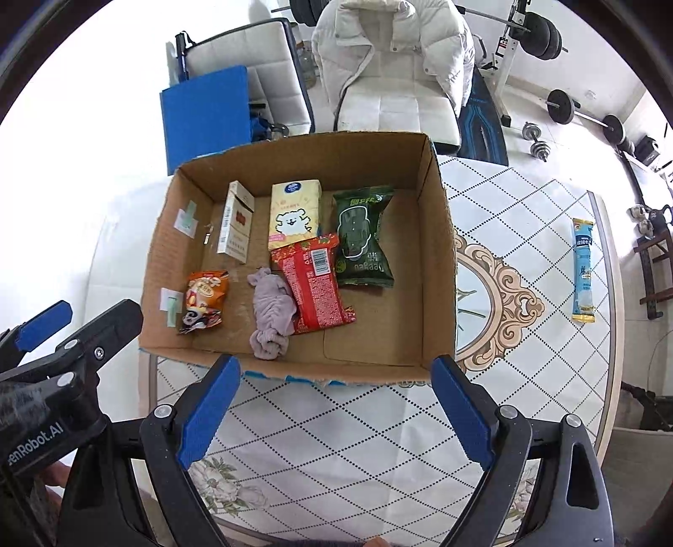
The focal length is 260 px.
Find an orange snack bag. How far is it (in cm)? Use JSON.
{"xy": [204, 301], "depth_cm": 31.2}
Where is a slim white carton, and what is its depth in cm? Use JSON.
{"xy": [236, 223], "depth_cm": 32.8}
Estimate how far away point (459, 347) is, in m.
0.301
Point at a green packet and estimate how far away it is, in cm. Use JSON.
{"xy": [364, 236], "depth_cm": 28.9}
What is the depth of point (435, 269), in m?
0.264
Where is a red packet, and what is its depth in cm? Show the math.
Location: (313, 284)
Endpoints: (302, 240), (322, 329)
Apparent size = √((322 − 302)² + (329 − 240)²) = 91 px
True size ≈ 10.9 cm
Depth = focal length × true size ÷ apparent size = 260 × 10.9 ÷ 91 = 31.1 cm
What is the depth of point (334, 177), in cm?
33.3
